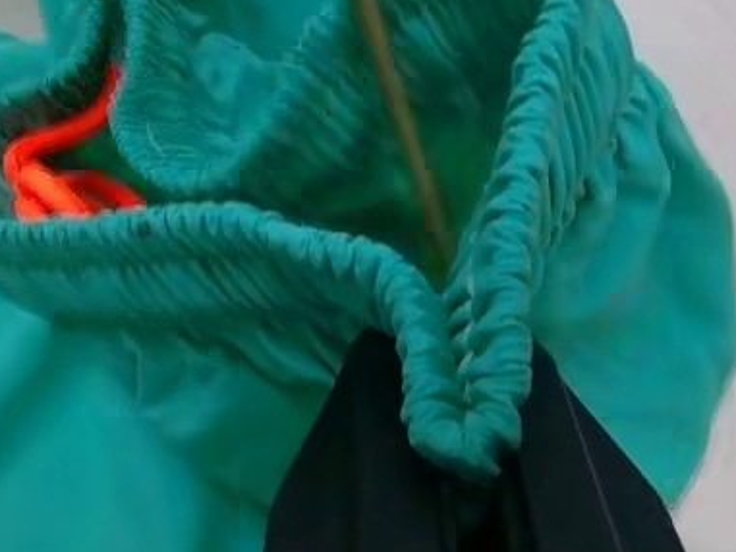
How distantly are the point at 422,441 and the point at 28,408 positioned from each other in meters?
0.128

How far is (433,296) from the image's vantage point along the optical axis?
0.075 meters

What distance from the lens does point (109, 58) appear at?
0.547 feet

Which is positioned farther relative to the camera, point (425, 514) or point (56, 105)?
point (56, 105)

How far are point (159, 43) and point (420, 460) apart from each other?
111 millimetres

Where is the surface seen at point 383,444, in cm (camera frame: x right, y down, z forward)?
(0.1, 1.4, 6.4)

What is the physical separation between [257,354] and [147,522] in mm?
64

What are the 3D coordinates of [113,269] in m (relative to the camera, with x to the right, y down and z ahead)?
(-0.035, -0.001, 0.103)

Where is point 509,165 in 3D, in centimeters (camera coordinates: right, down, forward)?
(1.4, -1.1, 7.5)

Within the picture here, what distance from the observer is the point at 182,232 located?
0.286ft

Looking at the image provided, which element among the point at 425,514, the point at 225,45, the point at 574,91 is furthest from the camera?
the point at 225,45

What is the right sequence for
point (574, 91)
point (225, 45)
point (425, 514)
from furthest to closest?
point (225, 45)
point (574, 91)
point (425, 514)

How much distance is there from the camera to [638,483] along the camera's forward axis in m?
0.065

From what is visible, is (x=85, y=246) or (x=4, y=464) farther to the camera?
(x=4, y=464)

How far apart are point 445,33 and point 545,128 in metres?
0.030

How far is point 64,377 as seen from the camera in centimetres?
16.5

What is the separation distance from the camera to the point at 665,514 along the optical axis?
64 millimetres

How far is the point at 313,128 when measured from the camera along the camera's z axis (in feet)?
0.362

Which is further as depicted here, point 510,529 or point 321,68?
point 321,68

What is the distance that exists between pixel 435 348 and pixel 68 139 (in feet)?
0.391

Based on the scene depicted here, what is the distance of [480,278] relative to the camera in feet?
0.233

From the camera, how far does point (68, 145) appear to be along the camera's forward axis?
0.528ft
